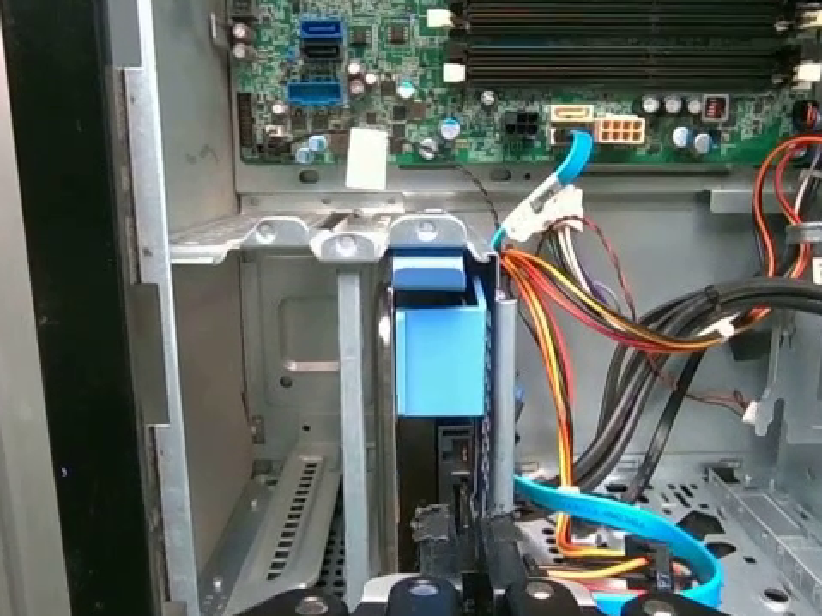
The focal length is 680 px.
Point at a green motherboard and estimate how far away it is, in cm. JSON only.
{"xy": [587, 14], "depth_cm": 27.5}
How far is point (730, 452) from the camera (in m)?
0.332
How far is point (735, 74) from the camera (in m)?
0.279
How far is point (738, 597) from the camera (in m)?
0.239
